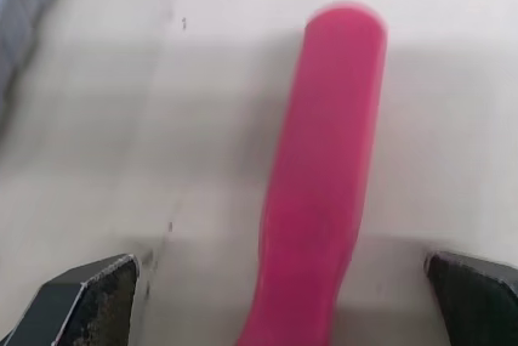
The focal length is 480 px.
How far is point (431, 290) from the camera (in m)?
0.10
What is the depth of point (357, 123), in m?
0.10
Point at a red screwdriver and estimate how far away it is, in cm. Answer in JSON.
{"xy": [312, 211], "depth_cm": 9.4}
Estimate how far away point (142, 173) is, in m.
0.12
